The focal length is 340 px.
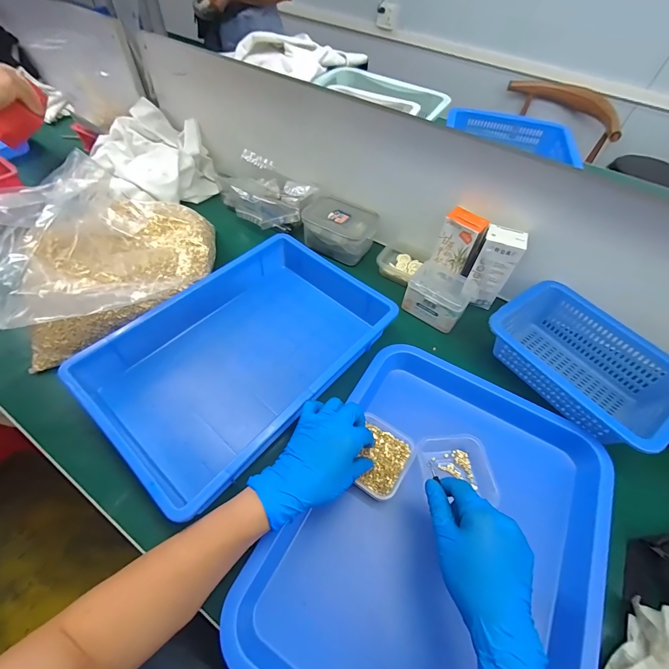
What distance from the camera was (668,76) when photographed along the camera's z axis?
1254 millimetres

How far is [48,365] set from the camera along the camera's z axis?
0.454 m

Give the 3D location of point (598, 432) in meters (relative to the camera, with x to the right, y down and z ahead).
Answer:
(0.322, 0.120, 0.418)

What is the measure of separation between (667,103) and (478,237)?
57.88 inches

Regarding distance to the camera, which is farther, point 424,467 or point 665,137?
point 665,137

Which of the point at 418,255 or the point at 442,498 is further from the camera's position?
the point at 418,255

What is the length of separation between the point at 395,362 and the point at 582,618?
0.311 metres

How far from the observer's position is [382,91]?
0.885m

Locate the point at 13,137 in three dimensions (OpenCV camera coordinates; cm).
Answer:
(-62.6, -38.3, 65.9)

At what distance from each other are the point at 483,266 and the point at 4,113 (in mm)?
869

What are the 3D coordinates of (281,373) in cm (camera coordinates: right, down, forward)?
(-7.6, 5.7, 49.0)

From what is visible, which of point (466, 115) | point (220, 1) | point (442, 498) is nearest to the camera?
point (442, 498)

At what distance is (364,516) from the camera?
38.4cm

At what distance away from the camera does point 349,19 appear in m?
1.623

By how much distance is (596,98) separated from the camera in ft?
4.267

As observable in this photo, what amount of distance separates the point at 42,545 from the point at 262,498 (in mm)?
1188

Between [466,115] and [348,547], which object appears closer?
[348,547]

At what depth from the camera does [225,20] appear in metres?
1.245

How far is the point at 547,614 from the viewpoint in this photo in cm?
33.7

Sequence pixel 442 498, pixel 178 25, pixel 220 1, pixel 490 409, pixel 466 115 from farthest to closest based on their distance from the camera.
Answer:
1. pixel 178 25
2. pixel 220 1
3. pixel 466 115
4. pixel 490 409
5. pixel 442 498

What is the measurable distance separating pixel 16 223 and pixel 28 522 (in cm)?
105.3

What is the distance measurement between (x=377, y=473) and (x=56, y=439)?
15.51 inches

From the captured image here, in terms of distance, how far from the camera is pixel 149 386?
1.490ft
